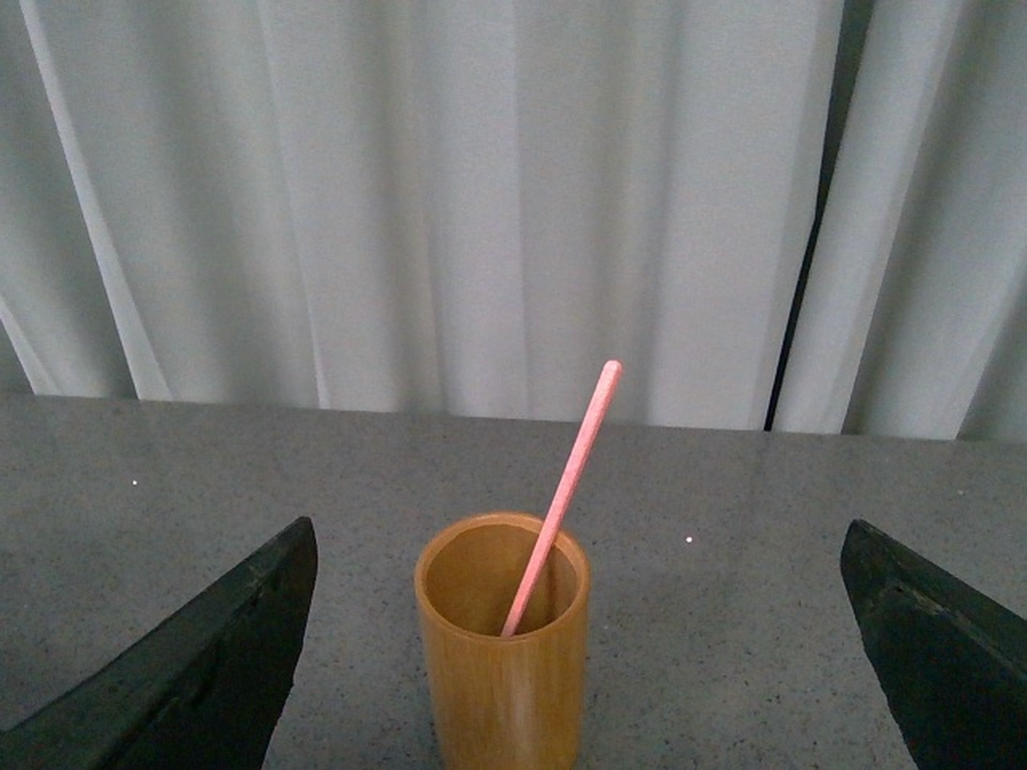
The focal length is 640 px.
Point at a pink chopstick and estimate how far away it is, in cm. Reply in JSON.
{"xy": [612, 372], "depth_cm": 29.0}
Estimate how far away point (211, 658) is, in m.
0.071
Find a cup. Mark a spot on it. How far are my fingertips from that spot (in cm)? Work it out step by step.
Where the fingertips would meet: pixel (564, 536), depth: about 10.0 cm
Cup: pixel (507, 697), depth: about 27.7 cm
Forward = object depth - fingertip depth = 27.7 - 10.0 = 17.7 cm
Right of the fingertips: about -1.1 cm
Down from the fingertips: about 11.0 cm
Distance = sqrt(forward^2 + right^2 + down^2) = sqrt(17.7^2 + (-1.1)^2 + 11.0^2) = 20.9 cm
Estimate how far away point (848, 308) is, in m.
0.560
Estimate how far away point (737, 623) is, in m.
0.426
